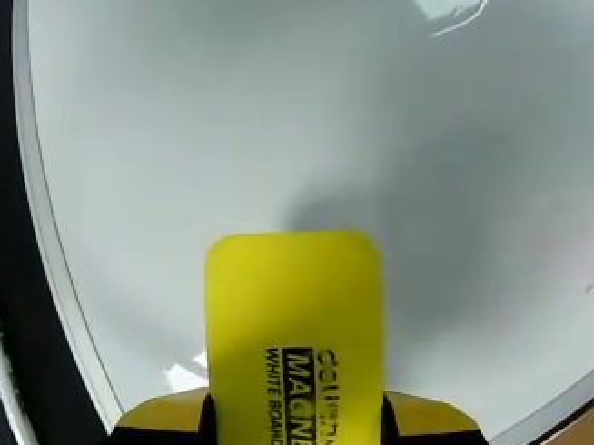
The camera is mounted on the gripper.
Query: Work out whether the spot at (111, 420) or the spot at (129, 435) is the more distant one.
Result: the spot at (111, 420)
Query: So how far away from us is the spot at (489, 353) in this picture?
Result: 16.8cm
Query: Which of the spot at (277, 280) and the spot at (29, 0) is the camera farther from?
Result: the spot at (29, 0)
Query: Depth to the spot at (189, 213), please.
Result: 18.7cm
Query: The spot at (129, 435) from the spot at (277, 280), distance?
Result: 5.3cm
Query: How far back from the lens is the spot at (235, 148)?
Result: 19.0cm
